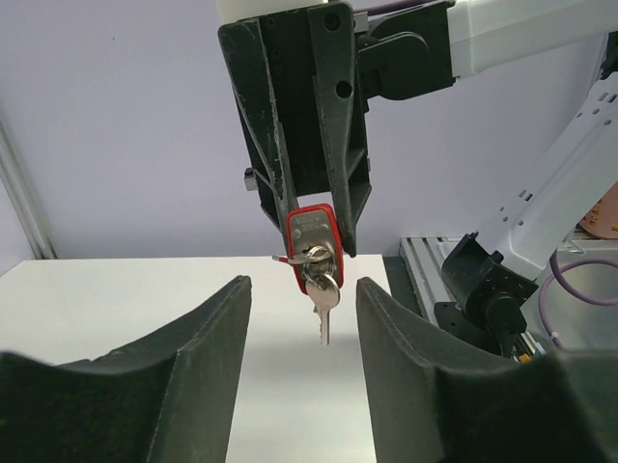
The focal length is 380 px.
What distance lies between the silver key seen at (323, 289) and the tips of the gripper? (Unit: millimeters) Around 13 millimeters, I'd say.
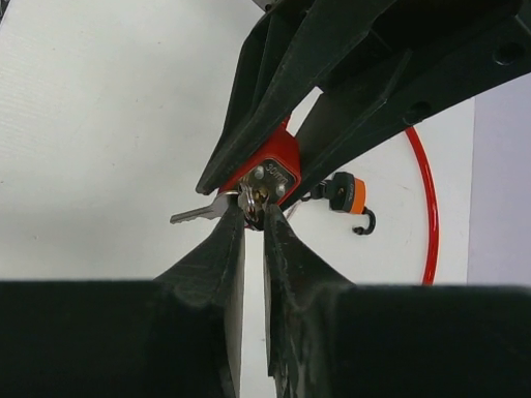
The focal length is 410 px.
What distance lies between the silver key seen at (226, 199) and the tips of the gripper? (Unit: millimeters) Around 12 millimeters, I'd say.
